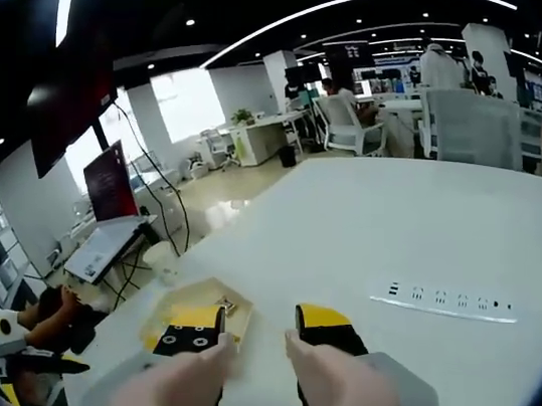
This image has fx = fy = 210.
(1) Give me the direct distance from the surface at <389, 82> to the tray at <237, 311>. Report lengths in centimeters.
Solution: 664.7 centimeters
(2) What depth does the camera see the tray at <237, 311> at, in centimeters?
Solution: 31.8 centimeters
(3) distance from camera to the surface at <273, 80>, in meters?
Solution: 5.481 meters
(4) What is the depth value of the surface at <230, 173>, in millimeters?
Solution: 3959 millimeters
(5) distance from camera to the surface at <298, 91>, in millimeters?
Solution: 3583 millimeters
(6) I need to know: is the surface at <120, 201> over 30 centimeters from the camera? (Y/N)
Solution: Y
